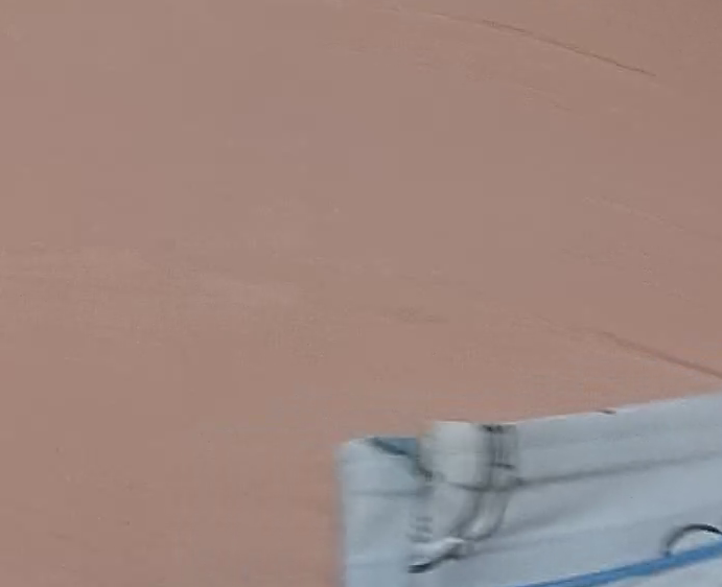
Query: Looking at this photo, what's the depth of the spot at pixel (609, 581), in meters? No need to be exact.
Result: 0.13 meters
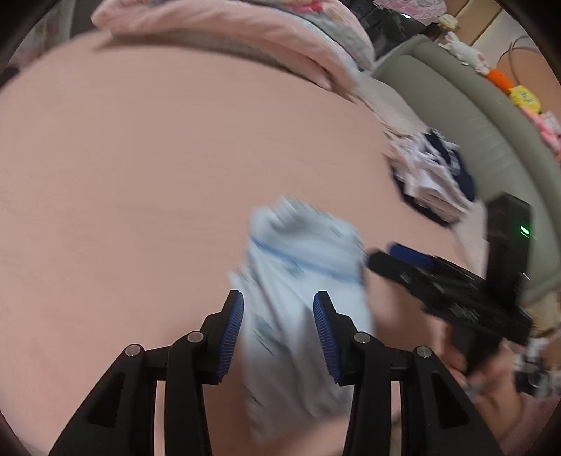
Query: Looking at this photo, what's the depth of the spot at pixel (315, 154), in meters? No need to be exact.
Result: 0.34 meters
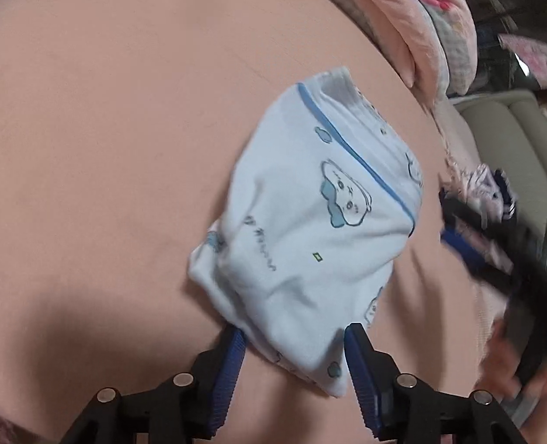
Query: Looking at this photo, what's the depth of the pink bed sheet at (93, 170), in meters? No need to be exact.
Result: 0.11 meters
